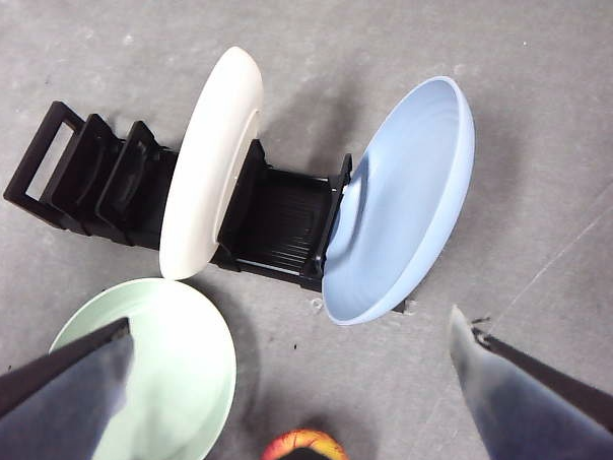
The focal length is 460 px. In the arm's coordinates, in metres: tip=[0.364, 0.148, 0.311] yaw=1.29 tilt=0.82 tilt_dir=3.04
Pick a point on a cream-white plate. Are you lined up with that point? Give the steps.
Cream-white plate: pixel (212, 163)
Spot straight below the gripper: (352, 414)
Error right in the image ≈ -0.076 m
Error up in the image ≈ 0.140 m
Image right, in the arm's axes = (cos(yaw), sin(yaw)) = (cos(1.29), sin(1.29)) = (0.277, 0.961)
Image up, in the arm's axes = (-sin(yaw), cos(yaw)) = (-0.961, 0.277)
Move = error right × image right + error up × image up = -0.076 × (0.277, 0.961) + 0.140 × (-0.961, 0.277) = (-0.156, -0.034) m
Target = tip + move = (0.364, 0.148) + (-0.156, -0.034) = (0.208, 0.114) m
Distance to move = √((-0.156)² + (-0.034)²) = 0.160 m
Lined up (within 0.02 m)? 0.160 ≥ 0.02, so no
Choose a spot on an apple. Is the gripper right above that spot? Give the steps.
Apple: pixel (303, 451)
Spot straight below the gripper: (352, 414)
Error right in the image ≈ -0.034 m
Error up in the image ≈ -0.030 m
Image right, in the arm's axes = (cos(yaw), sin(yaw)) = (cos(1.29), sin(1.29)) = (0.277, 0.961)
Image up, in the arm's axes = (-sin(yaw), cos(yaw)) = (-0.961, 0.277)
Move = error right × image right + error up × image up = -0.034 × (0.277, 0.961) + (-0.030) × (-0.961, 0.277) = (0.019, -0.041) m
Target = tip + move = (0.364, 0.148) + (0.019, -0.041) = (0.383, 0.107) m
Distance to move = √(0.019² + (-0.041)²) = 0.045 m
Lined up (within 0.02 m)? 0.045 ≥ 0.02, so no
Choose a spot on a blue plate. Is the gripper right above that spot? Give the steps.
Blue plate: pixel (405, 203)
Spot straight below the gripper: (352, 414)
Error right in the image ≈ 0.052 m
Error up in the image ≈ 0.148 m
Image right, in the arm's axes = (cos(yaw), sin(yaw)) = (cos(1.29), sin(1.29)) = (0.277, 0.961)
Image up, in the arm's axes = (-sin(yaw), cos(yaw)) = (-0.961, 0.277)
Move = error right × image right + error up × image up = 0.052 × (0.277, 0.961) + 0.148 × (-0.961, 0.277) = (-0.128, 0.091) m
Target = tip + move = (0.364, 0.148) + (-0.128, 0.091) = (0.236, 0.239) m
Distance to move = √((-0.128)² + 0.091²) = 0.157 m
Lined up (within 0.02 m)? 0.157 ≥ 0.02, so no
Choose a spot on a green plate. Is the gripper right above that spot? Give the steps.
Green plate: pixel (182, 377)
Spot straight below the gripper: (352, 414)
Error right in the image ≈ -0.158 m
Error up in the image ≈ 0.032 m
Image right, in the arm's axes = (cos(yaw), sin(yaw)) = (cos(1.29), sin(1.29)) = (0.277, 0.961)
Image up, in the arm's axes = (-sin(yaw), cos(yaw)) = (-0.961, 0.277)
Move = error right × image right + error up × image up = -0.158 × (0.277, 0.961) + 0.032 × (-0.961, 0.277) = (-0.075, -0.143) m
Target = tip + move = (0.364, 0.148) + (-0.075, -0.143) = (0.289, 0.005) m
Distance to move = √((-0.075)² + (-0.143)²) = 0.161 m
Lined up (within 0.02 m)? 0.161 ≥ 0.02, so no
